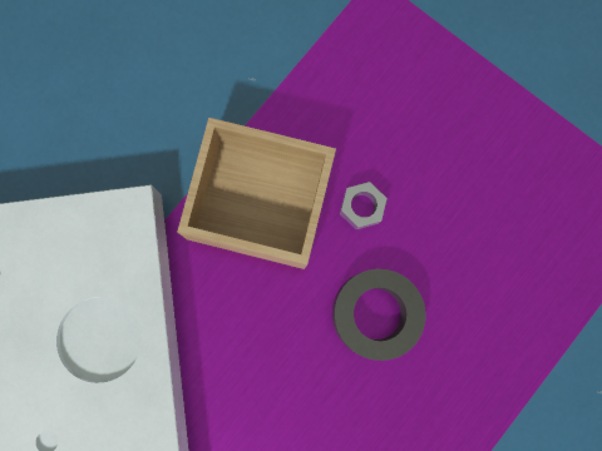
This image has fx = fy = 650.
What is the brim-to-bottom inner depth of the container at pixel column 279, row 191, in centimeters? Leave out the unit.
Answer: 3.6
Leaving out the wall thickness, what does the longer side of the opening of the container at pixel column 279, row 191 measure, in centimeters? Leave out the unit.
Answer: 6.8
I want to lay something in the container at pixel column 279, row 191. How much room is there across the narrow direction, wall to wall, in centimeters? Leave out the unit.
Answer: 6.1
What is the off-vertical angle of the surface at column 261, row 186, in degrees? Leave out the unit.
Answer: 90
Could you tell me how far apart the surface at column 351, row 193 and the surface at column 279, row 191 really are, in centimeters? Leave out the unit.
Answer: 4.6
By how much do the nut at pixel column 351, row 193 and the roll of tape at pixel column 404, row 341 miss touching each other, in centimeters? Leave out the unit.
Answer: 2.7
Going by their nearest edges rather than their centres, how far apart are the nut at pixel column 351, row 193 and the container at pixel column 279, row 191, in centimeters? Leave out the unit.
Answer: 1.3
